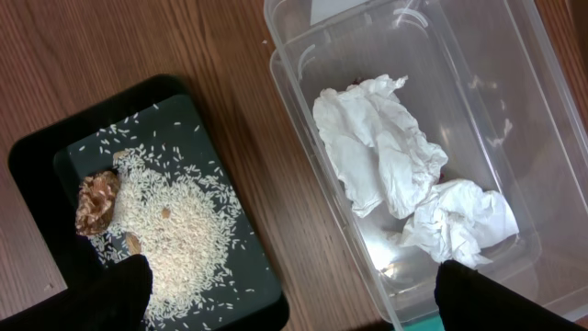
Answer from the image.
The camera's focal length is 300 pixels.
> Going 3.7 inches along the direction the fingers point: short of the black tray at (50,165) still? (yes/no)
yes
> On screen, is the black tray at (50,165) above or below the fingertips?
above
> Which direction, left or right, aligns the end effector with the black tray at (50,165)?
left
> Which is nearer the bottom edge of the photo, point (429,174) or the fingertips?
the fingertips
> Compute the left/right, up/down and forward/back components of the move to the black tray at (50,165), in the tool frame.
10.2 inches left, 2.5 inches down, 8.2 inches forward
